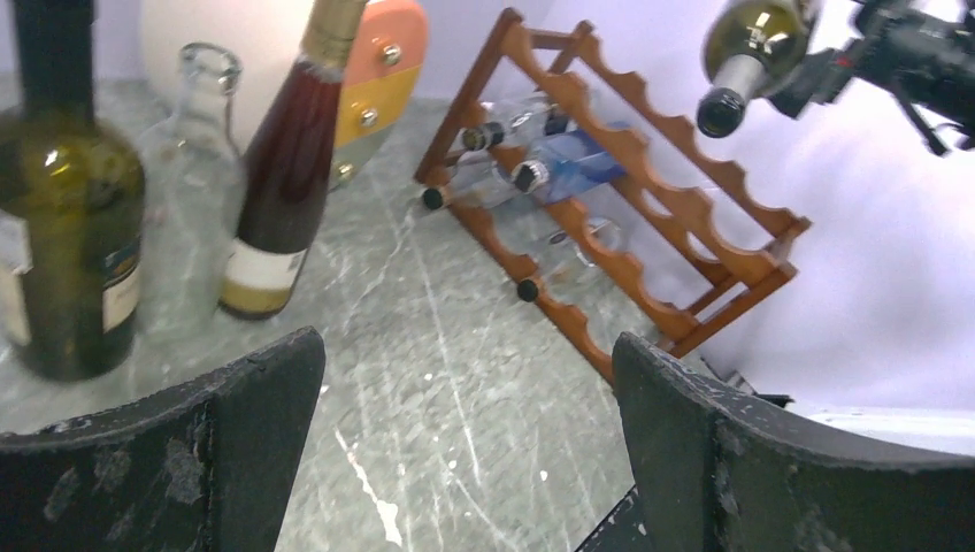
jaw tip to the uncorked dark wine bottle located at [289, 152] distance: 258 mm
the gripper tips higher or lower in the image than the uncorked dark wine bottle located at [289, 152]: lower
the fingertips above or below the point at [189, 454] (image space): above
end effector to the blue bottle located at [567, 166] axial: 370 mm
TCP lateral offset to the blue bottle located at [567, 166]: right: 94 mm
